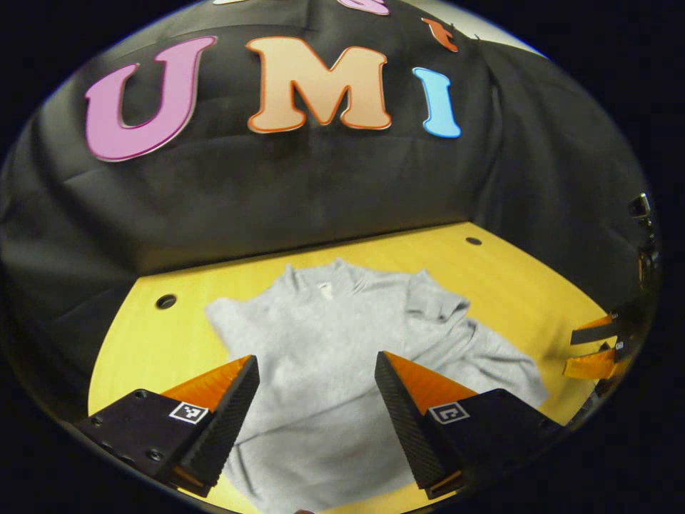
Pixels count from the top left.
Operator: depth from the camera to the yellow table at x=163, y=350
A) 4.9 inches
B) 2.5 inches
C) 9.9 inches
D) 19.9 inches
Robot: C
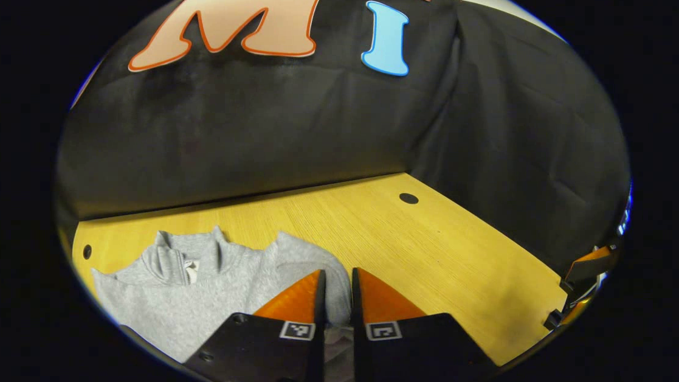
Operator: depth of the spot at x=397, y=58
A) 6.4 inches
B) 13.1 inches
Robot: B
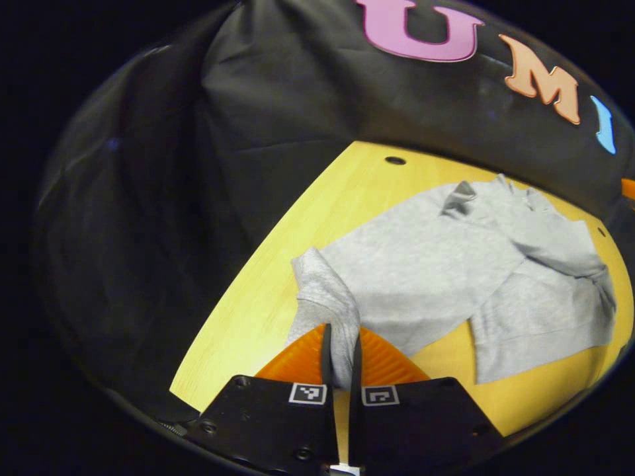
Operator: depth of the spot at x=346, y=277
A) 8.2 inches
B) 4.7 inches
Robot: A
